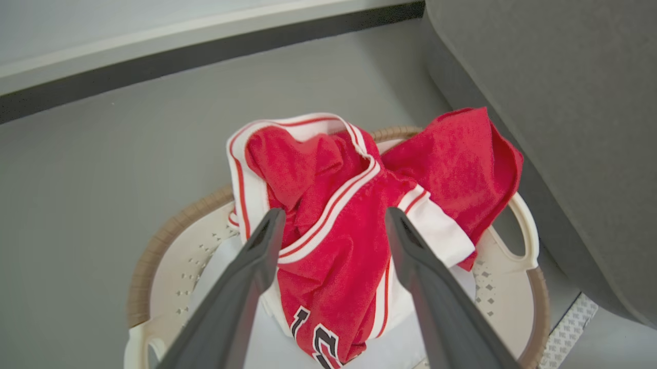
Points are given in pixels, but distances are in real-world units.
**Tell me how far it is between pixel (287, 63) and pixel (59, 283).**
414mm.

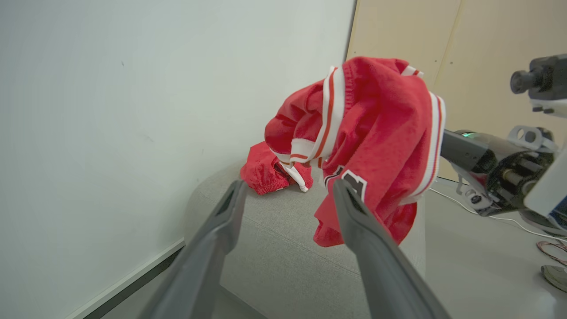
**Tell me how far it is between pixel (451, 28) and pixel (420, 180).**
1507mm.

